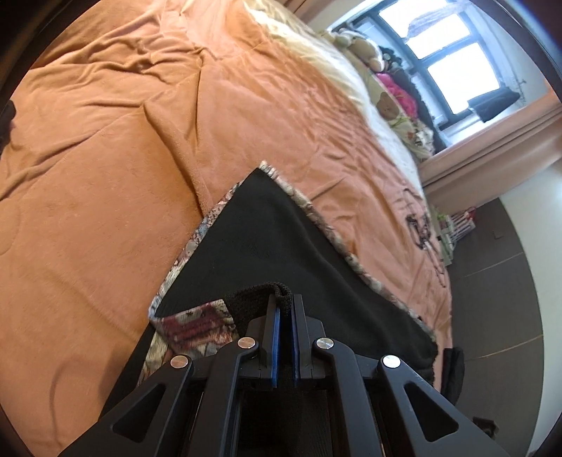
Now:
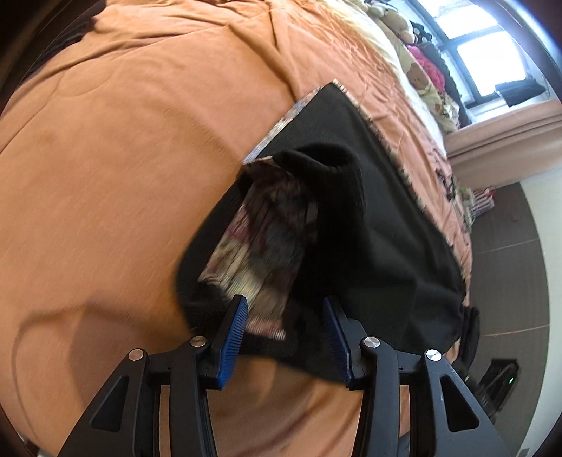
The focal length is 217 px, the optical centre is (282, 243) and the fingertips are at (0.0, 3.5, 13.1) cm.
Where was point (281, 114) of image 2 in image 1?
[178, 252]
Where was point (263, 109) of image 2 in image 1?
[158, 249]
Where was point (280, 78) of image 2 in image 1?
[187, 184]
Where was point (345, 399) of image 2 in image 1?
out of view
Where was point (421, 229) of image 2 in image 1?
[371, 321]
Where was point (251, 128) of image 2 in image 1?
[141, 287]
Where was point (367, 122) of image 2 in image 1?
[305, 210]
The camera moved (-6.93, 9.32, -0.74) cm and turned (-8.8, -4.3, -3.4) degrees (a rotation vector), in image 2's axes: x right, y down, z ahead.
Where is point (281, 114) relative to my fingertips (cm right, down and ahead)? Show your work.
In image 1: (178, 252)
Lens distortion: too large to triangulate
Estimated depth ≈ 17.5 cm
Right of the camera ≈ -0.1 cm
Down from the camera ≈ -11.9 cm
Offset = (right, down, depth) − fingertips = (-0.1, -11.9, 17.5) − (0.0, 3.5, 13.1) = (-0.1, -15.4, 4.4) cm
If I closed now, would that point be between the fingertips? no
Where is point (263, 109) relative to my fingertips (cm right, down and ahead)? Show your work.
In image 1: (158, 249)
Lens distortion: too large to triangulate
Estimated depth ≈ 16.3 cm
Right of the camera ≈ -1.7 cm
Down from the camera ≈ -11.8 cm
Offset = (right, down, depth) − fingertips = (-1.7, -11.8, 16.3) − (0.0, 3.5, 13.1) = (-1.7, -15.3, 3.2) cm
If I closed now, would that point be between the fingertips? no
